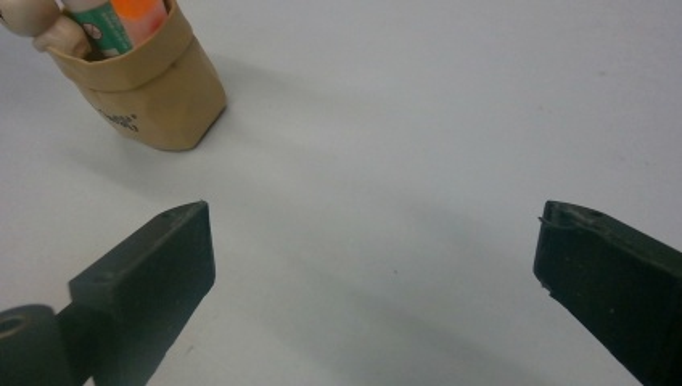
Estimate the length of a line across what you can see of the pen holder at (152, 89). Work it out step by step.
Actual size ≈ 7.2 cm
Edges: (98, 112), (203, 52)
Apparent size = √((203 − 98)² + (112 − 52)²) = 121 px
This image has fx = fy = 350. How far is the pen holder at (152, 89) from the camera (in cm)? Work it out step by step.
Depth = focal length × actual size / apparent size = 350 × 7.2 / 121 = 20.8 cm
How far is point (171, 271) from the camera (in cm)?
7.4
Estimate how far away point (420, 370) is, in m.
0.153
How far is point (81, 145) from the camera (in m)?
0.251
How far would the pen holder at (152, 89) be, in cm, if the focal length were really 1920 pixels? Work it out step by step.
Depth = focal length × actual size / apparent size = 1920 × 7.2 / 121 = 114.2 cm
